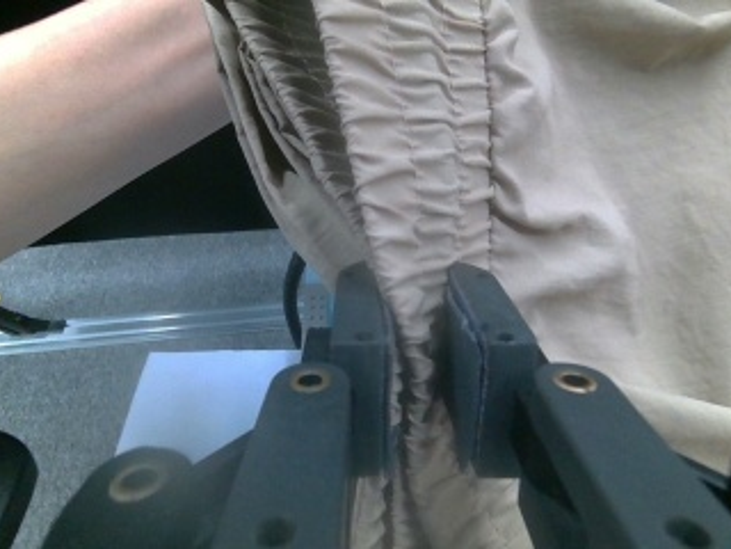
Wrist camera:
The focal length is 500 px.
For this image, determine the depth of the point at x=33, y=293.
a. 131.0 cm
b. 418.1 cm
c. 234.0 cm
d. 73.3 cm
a
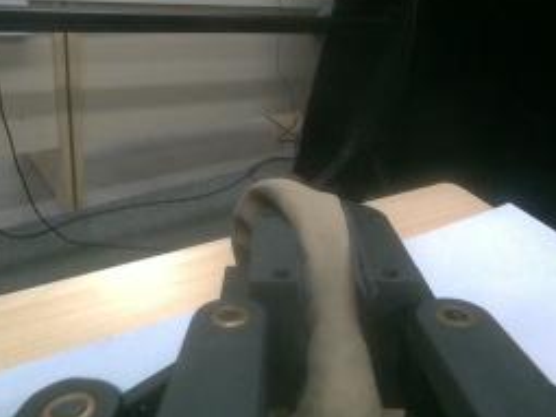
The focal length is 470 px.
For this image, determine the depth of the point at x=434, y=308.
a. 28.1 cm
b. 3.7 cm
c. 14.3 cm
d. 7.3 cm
d
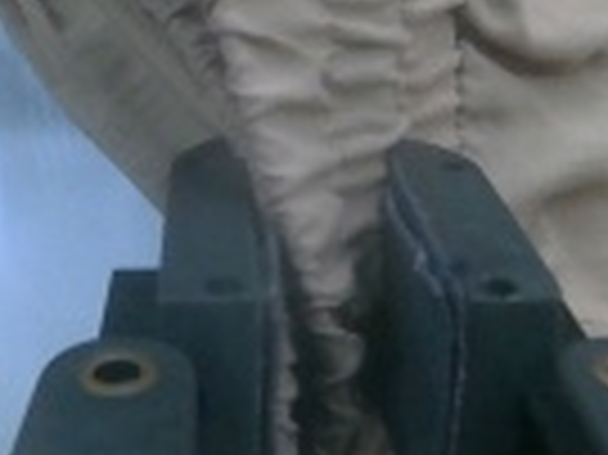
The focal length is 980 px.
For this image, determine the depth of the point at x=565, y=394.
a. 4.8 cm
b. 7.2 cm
b
